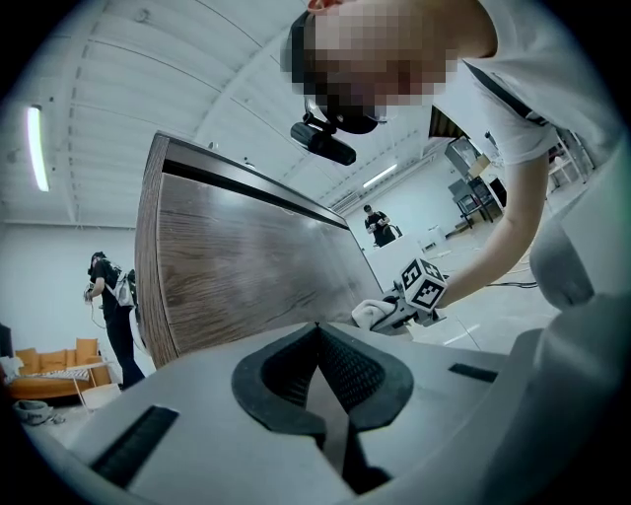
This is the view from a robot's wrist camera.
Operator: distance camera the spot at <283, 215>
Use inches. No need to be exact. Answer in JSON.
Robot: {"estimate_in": 12}
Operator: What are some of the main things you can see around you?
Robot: People, a brown cabinet-like piece, an orange sofa, ceiling lights
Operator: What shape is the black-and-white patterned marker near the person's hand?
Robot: It is shaped like a cube.
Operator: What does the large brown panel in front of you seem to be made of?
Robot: It seems to be made of wood or a wood-look material.
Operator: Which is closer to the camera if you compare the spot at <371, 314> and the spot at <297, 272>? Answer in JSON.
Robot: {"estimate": "spot at <297, 272>"}
